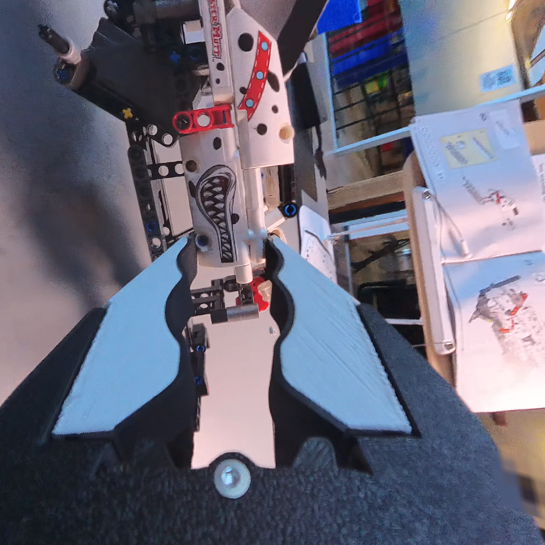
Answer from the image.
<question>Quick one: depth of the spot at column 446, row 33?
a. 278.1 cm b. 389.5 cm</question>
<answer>b. 389.5 cm</answer>
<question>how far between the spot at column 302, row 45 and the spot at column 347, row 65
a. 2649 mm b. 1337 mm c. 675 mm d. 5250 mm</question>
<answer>d. 5250 mm</answer>
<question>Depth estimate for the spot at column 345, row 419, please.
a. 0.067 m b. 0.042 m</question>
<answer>a. 0.067 m</answer>
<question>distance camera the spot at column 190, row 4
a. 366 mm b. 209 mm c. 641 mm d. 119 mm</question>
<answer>d. 119 mm</answer>
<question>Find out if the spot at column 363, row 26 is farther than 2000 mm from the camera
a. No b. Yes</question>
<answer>b. Yes</answer>
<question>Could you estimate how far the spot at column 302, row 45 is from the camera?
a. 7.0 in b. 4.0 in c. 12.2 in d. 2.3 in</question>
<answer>a. 7.0 in</answer>
